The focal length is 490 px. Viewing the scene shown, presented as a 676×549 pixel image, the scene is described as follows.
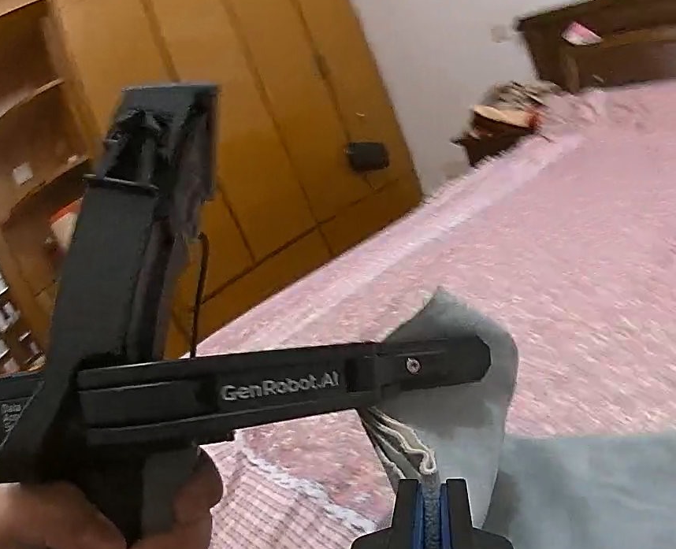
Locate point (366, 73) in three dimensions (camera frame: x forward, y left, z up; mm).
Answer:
(2580, -115, 1139)

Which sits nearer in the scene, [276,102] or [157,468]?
[157,468]

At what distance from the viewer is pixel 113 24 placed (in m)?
1.775

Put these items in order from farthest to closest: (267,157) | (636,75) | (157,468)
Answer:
(267,157) > (636,75) > (157,468)

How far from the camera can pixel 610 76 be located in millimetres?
1714

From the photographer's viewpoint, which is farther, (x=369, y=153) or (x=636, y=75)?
(x=369, y=153)

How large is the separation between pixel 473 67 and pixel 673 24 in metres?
1.018

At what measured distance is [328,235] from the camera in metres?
2.413

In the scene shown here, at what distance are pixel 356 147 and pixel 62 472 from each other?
2.422m

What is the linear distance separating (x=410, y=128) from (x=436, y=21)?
0.646m

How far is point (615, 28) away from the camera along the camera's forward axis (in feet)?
5.396

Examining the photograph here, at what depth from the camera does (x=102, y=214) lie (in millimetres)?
150

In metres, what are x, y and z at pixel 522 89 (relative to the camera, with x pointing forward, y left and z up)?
(1.846, -0.726, 0.812)

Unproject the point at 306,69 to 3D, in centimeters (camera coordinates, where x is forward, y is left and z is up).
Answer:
(236.1, 20.1, 106.2)

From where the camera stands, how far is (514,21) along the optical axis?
78.08 inches

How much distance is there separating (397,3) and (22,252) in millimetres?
2189

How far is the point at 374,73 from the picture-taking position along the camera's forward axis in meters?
2.618

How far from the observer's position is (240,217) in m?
2.157

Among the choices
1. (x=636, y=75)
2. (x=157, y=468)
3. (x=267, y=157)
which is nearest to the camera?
(x=157, y=468)

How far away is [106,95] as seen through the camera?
1.788m

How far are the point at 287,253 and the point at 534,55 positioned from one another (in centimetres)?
147.4

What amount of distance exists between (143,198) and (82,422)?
0.239 feet
